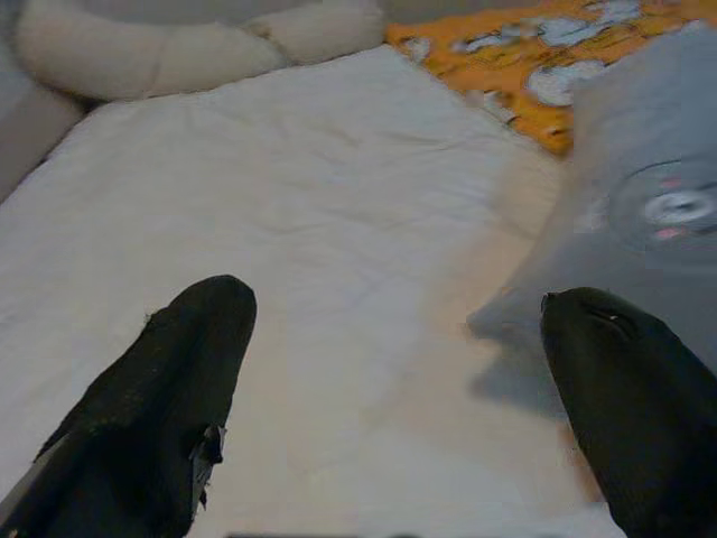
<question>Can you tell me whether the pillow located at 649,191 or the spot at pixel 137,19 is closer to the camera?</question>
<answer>The pillow located at 649,191.</answer>
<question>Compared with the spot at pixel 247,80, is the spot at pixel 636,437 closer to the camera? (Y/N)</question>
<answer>Y.</answer>
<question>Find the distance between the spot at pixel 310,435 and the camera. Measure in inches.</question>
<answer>About 12.2 in.</answer>
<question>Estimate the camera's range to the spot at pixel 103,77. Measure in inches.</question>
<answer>About 35.9 in.</answer>
